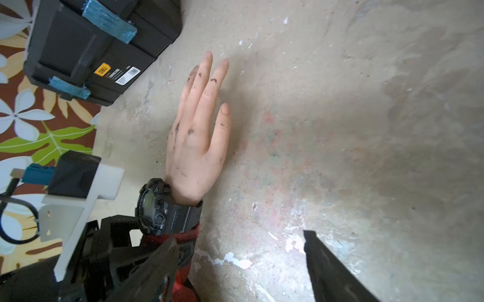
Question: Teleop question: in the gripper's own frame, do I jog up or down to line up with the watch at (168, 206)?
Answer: down

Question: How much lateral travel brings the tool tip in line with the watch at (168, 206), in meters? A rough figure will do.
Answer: left: 0.08 meters

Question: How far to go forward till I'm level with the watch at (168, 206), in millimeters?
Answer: approx. 69 millimeters

